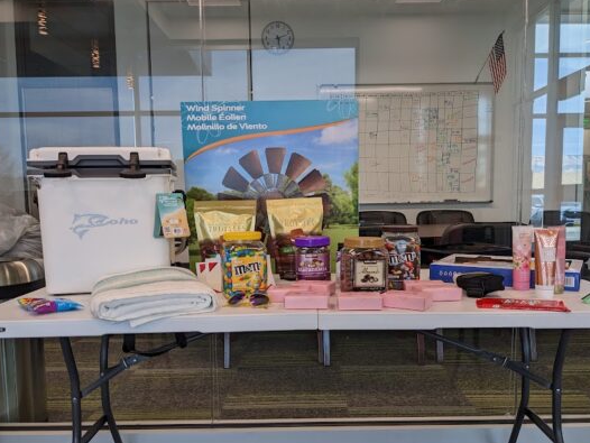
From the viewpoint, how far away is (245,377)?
2475 mm

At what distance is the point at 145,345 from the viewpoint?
2867 millimetres

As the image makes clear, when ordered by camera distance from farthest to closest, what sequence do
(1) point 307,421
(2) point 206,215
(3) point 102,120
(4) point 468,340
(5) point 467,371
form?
(3) point 102,120, (4) point 468,340, (5) point 467,371, (1) point 307,421, (2) point 206,215

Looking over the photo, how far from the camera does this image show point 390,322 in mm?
959

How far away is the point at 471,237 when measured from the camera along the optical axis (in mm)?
3449

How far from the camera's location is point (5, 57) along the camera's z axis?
386cm

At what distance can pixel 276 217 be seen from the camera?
1.35 metres

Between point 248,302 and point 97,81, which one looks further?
point 97,81

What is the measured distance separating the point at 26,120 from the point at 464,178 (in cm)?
415

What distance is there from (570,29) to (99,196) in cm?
483

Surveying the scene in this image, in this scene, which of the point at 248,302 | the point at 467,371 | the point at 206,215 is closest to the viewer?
the point at 248,302

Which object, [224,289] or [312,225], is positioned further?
[312,225]

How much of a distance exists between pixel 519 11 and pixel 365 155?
6.96 feet

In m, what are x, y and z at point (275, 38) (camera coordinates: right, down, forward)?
(-0.18, -1.75, 4.09)

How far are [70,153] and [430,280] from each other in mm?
1082

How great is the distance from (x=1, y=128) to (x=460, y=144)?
426cm

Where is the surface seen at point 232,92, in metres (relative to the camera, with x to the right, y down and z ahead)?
(-0.54, -1.12, 3.72)

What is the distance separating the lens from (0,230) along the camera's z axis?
2.87 metres

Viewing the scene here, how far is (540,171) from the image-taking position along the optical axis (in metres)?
4.39

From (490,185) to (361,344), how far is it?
2480mm

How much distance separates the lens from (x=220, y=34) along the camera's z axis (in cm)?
398

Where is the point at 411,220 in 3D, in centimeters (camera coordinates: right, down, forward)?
(119, -1, 432)

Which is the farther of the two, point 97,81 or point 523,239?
point 97,81
